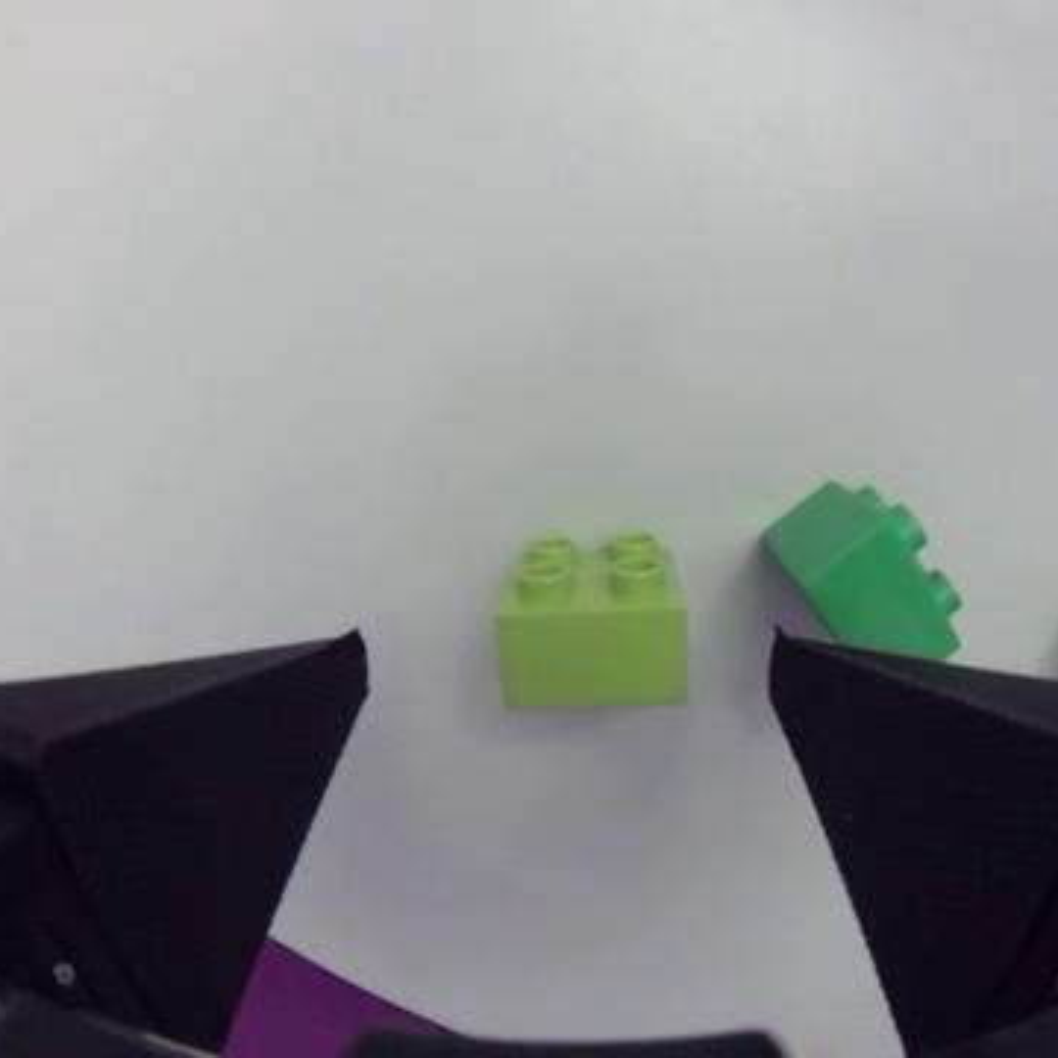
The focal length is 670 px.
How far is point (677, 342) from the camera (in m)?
0.127
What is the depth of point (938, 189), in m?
0.116
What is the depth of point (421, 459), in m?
0.135
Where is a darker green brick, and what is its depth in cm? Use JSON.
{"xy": [865, 574], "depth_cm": 10.1}
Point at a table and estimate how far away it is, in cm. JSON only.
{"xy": [242, 295], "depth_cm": 13.0}
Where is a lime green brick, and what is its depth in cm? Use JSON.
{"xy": [595, 615], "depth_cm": 10.4}
